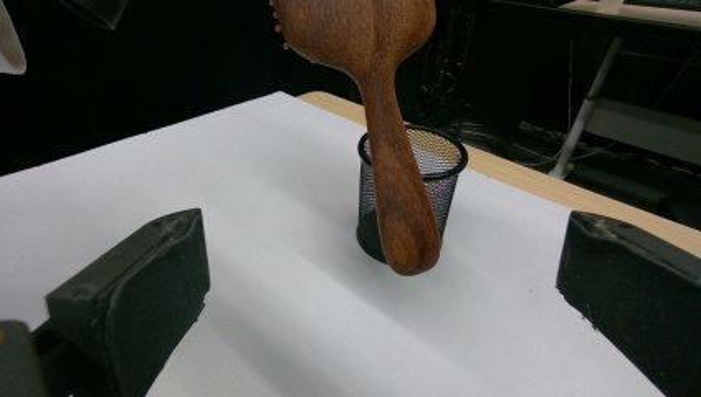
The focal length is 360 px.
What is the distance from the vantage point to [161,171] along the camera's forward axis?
16.79 inches

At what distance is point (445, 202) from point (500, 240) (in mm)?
99

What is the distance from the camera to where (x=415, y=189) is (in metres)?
0.168

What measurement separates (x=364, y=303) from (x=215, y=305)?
116 mm

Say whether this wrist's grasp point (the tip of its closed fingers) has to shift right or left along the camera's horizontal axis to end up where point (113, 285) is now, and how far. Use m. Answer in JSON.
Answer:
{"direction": "left", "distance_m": 0.045}

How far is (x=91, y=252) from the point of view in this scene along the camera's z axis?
31.6 cm

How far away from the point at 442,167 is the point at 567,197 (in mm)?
227

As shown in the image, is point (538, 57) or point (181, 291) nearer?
point (181, 291)

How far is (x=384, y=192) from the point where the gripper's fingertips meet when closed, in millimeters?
58

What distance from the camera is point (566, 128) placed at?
5.593 feet

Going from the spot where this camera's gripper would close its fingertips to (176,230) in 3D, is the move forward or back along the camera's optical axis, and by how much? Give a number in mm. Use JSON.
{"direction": "back", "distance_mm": 39}

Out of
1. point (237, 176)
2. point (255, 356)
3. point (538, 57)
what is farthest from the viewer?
point (538, 57)

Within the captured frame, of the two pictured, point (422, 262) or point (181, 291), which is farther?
point (422, 262)

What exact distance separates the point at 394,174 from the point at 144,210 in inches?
11.99

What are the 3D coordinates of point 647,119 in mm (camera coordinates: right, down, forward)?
(1115, -293, 1336)

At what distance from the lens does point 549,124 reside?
1763mm

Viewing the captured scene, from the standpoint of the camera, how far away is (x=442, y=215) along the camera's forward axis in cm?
30.3

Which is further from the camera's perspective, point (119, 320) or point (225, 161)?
point (225, 161)

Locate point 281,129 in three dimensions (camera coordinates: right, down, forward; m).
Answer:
(-0.100, -0.100, 0.529)

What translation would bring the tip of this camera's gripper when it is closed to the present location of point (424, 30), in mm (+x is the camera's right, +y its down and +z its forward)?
(28, -90, 65)

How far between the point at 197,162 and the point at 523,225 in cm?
38.2

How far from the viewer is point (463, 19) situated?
1867mm

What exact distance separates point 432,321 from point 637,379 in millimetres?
139

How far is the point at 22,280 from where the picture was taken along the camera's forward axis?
0.947 ft

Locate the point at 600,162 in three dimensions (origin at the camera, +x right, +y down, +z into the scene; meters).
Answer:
(1.226, -0.171, 1.741)

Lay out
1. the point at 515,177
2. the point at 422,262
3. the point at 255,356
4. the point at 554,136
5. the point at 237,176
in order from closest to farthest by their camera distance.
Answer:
1. the point at 422,262
2. the point at 255,356
3. the point at 237,176
4. the point at 515,177
5. the point at 554,136

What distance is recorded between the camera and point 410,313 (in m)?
0.280
